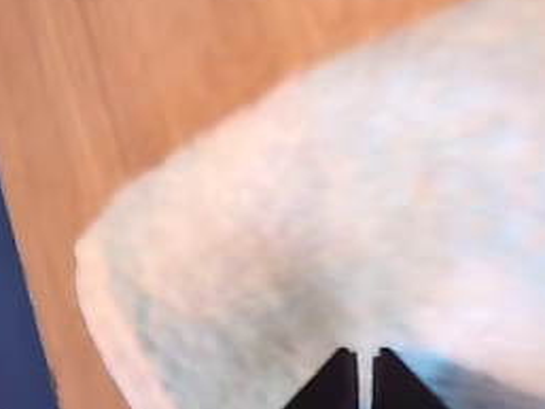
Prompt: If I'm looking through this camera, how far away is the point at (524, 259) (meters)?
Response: About 0.125 m from the camera.

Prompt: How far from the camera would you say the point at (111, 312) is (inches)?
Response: The camera is 5.9 in from the point at (111, 312).

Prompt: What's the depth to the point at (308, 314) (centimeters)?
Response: Close to 13.7 cm.

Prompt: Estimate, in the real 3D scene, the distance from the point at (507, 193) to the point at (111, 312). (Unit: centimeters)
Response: I'd say 6.3 cm.

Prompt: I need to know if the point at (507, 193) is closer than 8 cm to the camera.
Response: No.

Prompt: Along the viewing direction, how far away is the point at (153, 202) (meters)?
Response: It's roughly 0.147 m from the lens.

